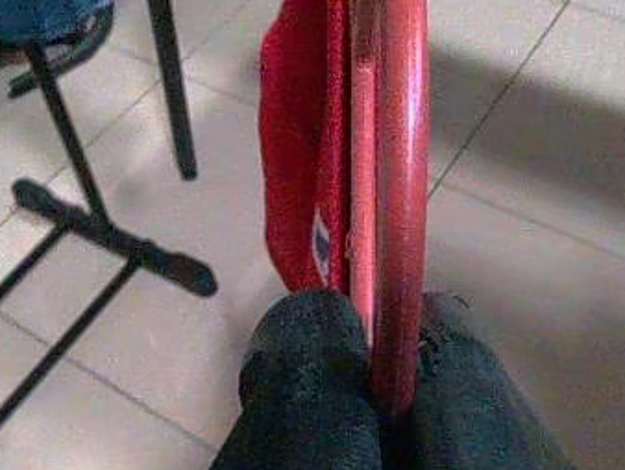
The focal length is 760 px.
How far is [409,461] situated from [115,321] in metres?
1.014

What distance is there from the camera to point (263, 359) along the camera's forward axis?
0.075m

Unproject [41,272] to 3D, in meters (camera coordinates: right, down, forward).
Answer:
(-0.396, 0.057, 1.083)

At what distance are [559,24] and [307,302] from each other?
144.2cm

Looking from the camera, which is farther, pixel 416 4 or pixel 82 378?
pixel 82 378

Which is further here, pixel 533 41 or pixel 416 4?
pixel 533 41

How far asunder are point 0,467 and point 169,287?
0.320 m

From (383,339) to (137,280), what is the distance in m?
1.042

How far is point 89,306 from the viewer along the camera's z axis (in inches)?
41.06

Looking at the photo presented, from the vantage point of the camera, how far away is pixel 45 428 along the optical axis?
0.935 metres

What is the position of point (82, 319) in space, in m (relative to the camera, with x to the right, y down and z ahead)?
(-0.321, 0.119, 1.031)

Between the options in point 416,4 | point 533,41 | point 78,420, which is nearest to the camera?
point 416,4

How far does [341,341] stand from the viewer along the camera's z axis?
7.4 cm

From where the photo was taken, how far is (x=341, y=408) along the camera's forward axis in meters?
0.065

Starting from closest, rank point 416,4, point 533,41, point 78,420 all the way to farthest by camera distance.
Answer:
point 416,4, point 78,420, point 533,41

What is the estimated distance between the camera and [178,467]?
35.54 inches

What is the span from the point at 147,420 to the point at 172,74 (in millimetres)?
464

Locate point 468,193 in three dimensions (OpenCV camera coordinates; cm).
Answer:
(24.3, -6.2, 117.4)

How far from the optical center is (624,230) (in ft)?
3.654

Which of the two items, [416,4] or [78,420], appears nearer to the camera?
[416,4]

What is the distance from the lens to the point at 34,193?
1132 mm

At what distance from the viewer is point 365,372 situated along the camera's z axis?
7.1cm

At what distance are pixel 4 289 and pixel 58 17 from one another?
523 mm
